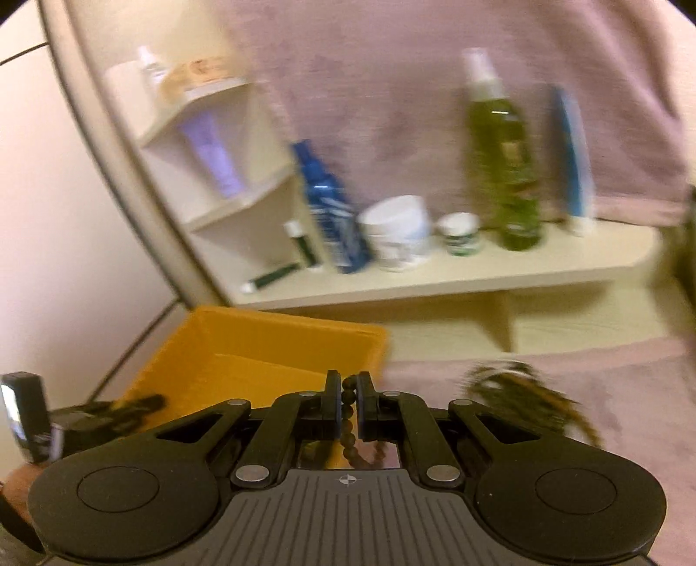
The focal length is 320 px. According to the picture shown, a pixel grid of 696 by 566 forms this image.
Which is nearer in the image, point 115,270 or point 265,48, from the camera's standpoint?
point 265,48

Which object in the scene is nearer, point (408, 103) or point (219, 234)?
point (408, 103)

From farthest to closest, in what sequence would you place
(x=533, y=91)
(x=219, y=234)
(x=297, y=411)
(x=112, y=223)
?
(x=112, y=223) → (x=219, y=234) → (x=533, y=91) → (x=297, y=411)

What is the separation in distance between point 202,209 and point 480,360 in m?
0.380

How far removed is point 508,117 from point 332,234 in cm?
20.8

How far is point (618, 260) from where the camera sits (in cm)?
20.1

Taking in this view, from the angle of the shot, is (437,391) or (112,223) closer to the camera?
(437,391)

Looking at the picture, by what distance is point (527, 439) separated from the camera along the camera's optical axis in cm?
6.6

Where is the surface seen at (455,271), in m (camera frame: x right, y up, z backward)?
(0.097, 0.026, -0.287)

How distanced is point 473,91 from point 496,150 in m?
0.054

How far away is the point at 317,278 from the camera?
38.9 cm

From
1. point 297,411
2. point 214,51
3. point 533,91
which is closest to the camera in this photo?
point 297,411

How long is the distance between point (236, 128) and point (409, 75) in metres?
0.225

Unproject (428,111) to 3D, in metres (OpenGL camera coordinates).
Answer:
(0.073, 0.173, -0.256)

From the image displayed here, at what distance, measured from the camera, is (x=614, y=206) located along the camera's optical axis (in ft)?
0.741

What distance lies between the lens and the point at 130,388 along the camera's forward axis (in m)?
0.307

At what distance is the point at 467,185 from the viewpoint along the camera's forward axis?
0.960 feet

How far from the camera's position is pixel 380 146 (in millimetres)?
297

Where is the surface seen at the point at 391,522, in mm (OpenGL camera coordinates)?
(7, -36, -44)

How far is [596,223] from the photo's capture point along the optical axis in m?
0.244

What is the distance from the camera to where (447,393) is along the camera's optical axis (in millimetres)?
295

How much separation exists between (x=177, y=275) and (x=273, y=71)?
40.5 cm
